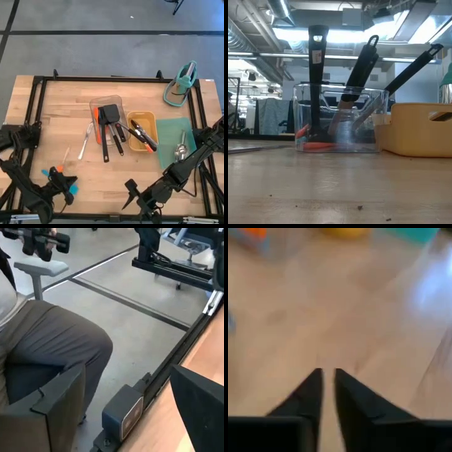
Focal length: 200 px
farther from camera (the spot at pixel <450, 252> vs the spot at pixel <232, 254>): the spot at pixel <450, 252>
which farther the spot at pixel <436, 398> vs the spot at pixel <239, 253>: the spot at pixel <239, 253>
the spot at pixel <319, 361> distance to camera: 17.3 centimetres
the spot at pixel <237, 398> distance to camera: 12.9 centimetres
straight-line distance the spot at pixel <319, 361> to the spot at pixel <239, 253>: 17.6 centimetres
